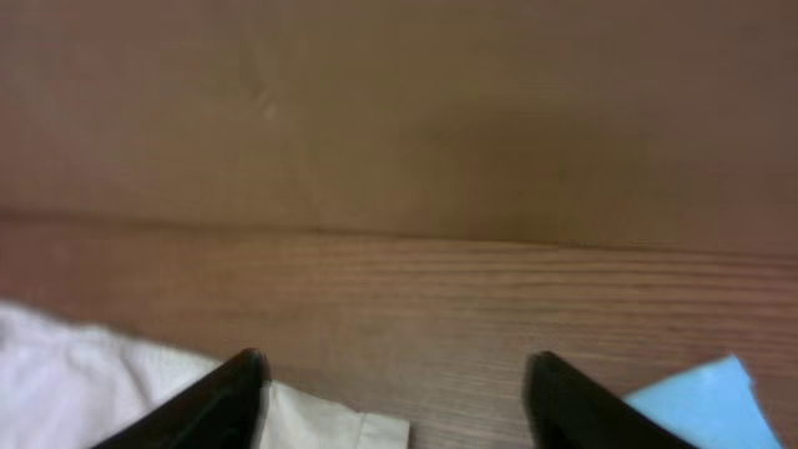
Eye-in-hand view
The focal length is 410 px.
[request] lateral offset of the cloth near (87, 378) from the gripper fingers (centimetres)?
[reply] left 22.5
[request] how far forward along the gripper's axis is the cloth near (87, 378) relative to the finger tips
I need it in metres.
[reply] 0.145
